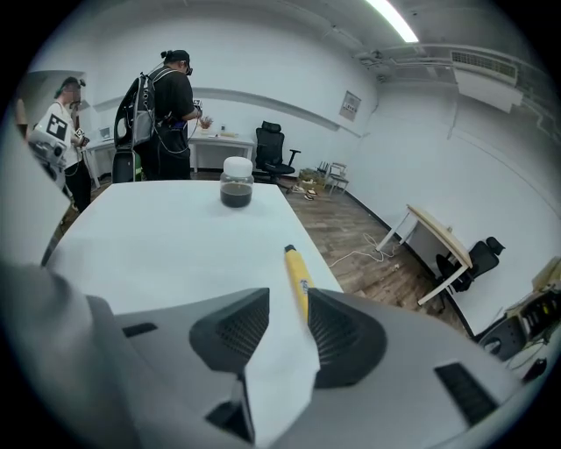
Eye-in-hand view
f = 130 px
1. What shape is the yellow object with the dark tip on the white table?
Long and thin, like a stick
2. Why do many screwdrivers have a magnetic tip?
A magnetic tip holds steel screws in place so they don't fall off while being driven.
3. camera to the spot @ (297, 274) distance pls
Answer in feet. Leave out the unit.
0.6
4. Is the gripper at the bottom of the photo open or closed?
The gripper is open, with a gap between its two fingers.
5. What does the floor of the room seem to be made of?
It seems to be made of wood or wood-look planks.
